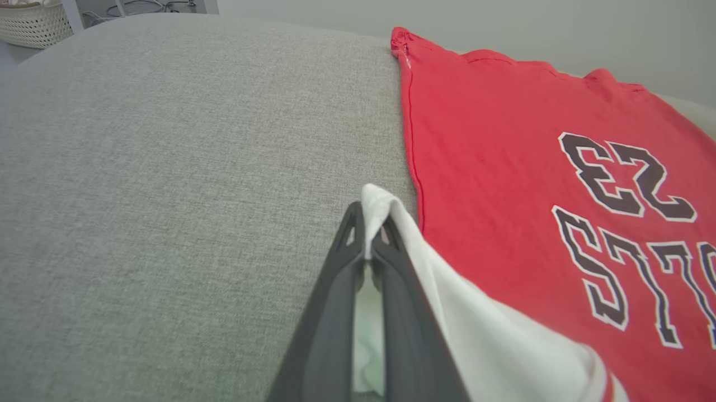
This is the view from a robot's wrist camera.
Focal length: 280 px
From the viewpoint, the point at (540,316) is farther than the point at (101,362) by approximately 0.027 m.
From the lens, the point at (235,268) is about 0.131 m away.
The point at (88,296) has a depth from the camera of 0.116 m.
